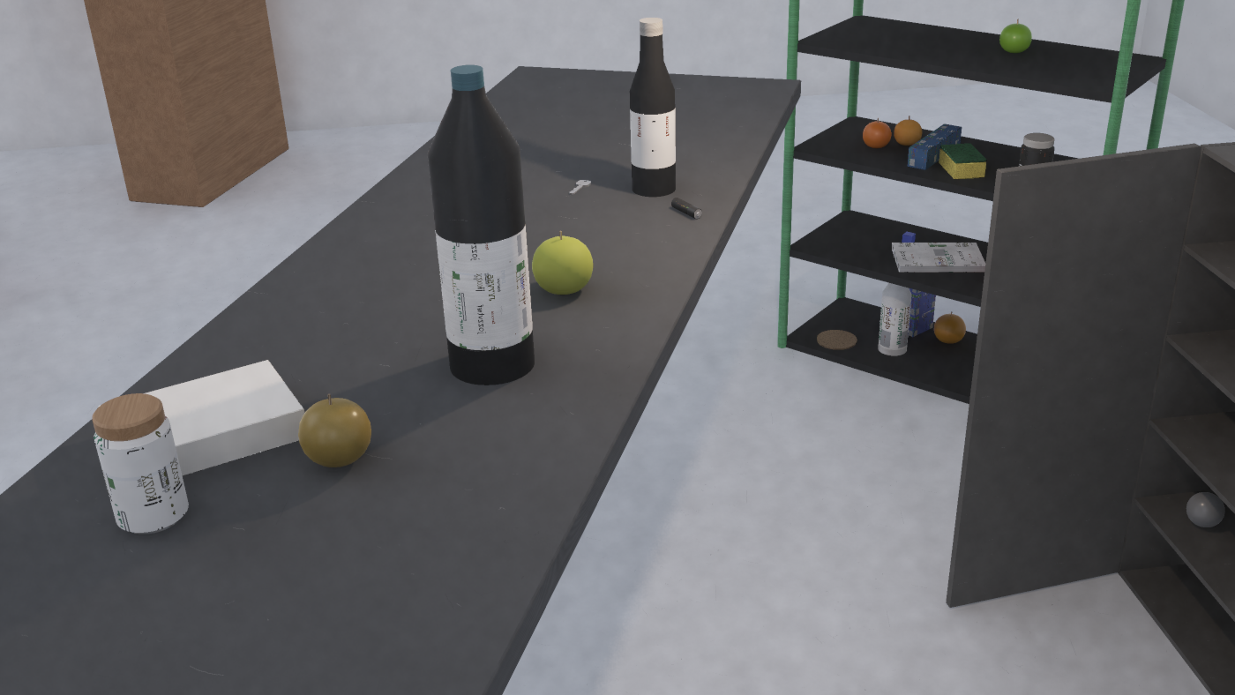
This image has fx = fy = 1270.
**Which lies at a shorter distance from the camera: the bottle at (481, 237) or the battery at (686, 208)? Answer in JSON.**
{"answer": "bottle"}

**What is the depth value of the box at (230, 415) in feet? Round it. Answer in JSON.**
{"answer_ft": 4}

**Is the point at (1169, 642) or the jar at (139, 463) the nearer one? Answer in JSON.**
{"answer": "jar at (139, 463)"}

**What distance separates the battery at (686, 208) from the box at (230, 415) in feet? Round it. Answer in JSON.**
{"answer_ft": 2}

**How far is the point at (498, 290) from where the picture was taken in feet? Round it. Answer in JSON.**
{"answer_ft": 4}

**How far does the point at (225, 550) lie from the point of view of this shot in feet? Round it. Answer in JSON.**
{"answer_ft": 3}

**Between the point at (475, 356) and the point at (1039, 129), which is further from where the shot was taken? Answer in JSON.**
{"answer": "point at (1039, 129)"}

